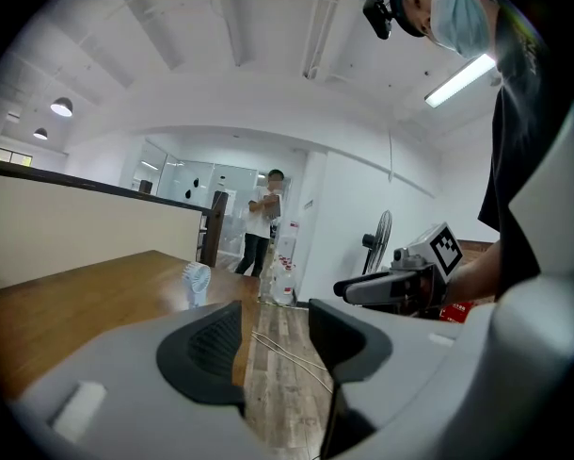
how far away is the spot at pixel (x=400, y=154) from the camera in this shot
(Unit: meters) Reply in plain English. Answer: The camera is separated from the spot at pixel (x=400, y=154) by 1.82 m.
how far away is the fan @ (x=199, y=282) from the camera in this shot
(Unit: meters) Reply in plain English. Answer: The camera is separated from the fan @ (x=199, y=282) by 0.28 m.
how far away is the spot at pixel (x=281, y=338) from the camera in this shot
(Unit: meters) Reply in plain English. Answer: The camera is separated from the spot at pixel (x=281, y=338) by 1.12 m.
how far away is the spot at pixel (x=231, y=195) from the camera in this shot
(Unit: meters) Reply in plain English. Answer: The camera is separated from the spot at pixel (x=231, y=195) by 3.43 m.
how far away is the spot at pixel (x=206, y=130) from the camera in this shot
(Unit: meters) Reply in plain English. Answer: The camera is separated from the spot at pixel (x=206, y=130) by 1.66 m.
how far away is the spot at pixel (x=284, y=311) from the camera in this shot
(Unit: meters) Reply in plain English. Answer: The camera is separated from the spot at pixel (x=284, y=311) by 1.61 m.
